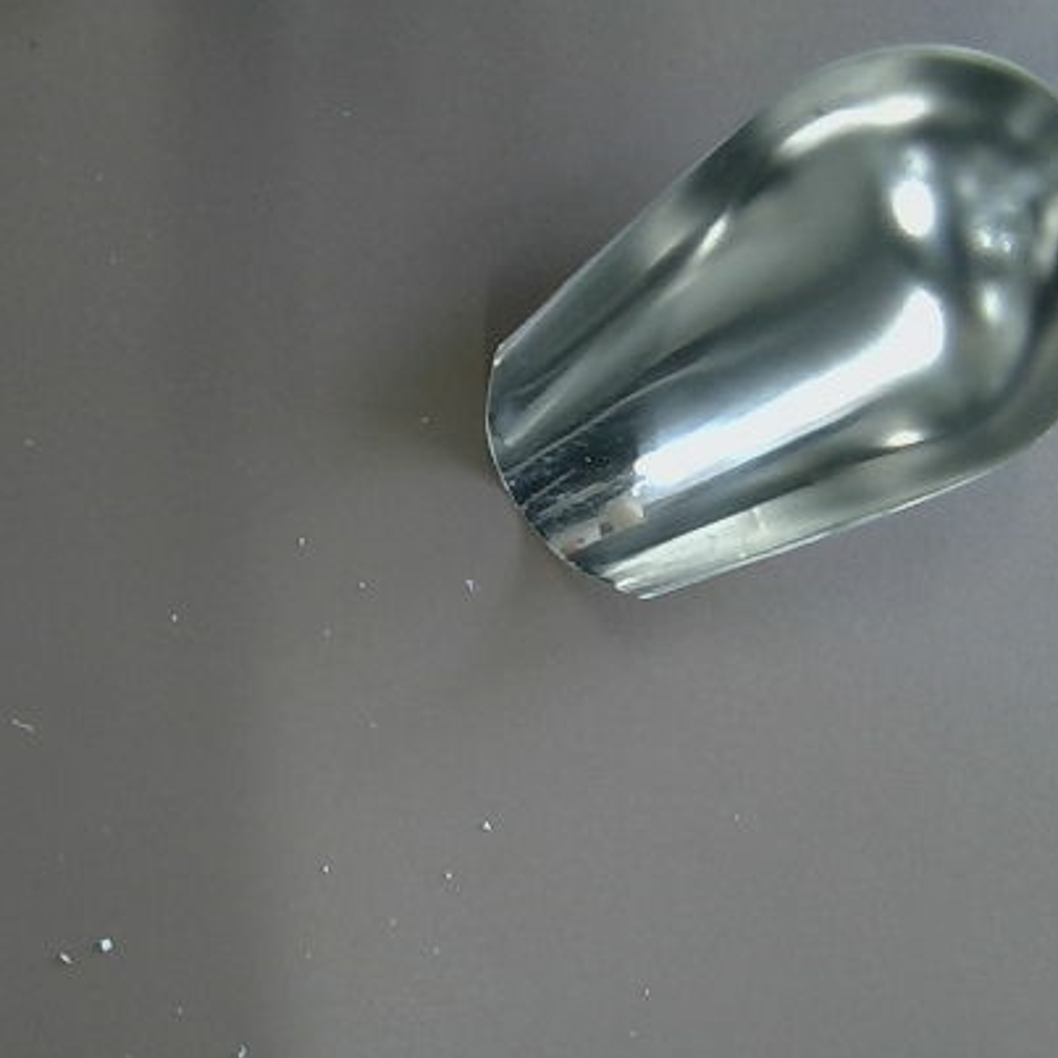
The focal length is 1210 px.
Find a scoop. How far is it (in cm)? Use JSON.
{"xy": [862, 305], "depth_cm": 28.7}
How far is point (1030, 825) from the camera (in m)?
0.321
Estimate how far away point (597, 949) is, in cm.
31.9
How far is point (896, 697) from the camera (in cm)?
31.8
